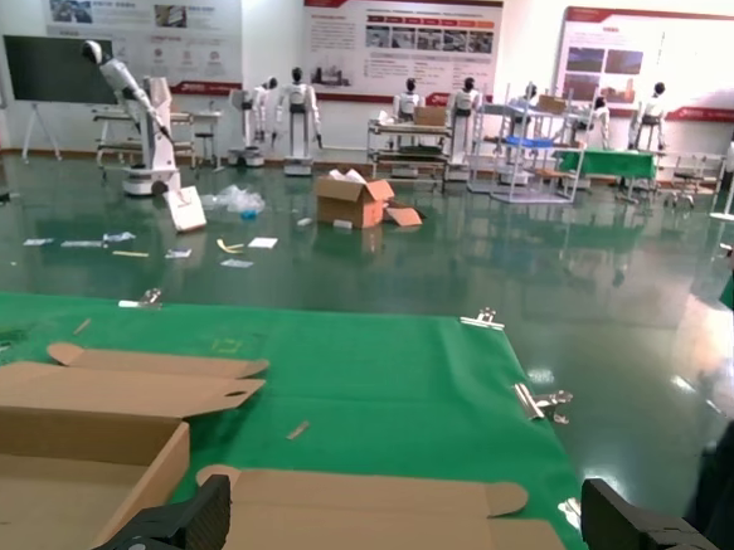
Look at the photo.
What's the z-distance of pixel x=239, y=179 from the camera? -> 6.64 meters
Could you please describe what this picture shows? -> It shows a green-covered work surface with open cardboard packaging in front, and behind it a large room with a shiny green floor, scattered litter, several humanoid robots, work tables and posters on the walls.
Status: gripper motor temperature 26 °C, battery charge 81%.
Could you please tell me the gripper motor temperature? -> 26 °C.
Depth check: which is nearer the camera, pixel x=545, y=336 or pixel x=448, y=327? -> pixel x=448, y=327
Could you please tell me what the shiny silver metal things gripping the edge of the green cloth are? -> Metal binder clips.
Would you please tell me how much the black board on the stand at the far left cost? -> Sorry, the photo can't tell me its price.
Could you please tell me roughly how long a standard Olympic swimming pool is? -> An Olympic swimming pool is 50 metres long.
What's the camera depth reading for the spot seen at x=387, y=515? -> 0.44 meters
